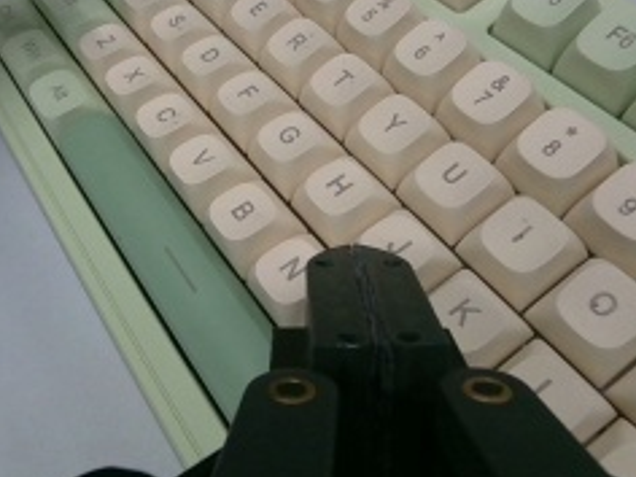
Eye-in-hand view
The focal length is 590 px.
Is the surface at 117,297 more than 88 millimetres from where the picture was taken?
yes

Locate a keyboard with one point.
429,146

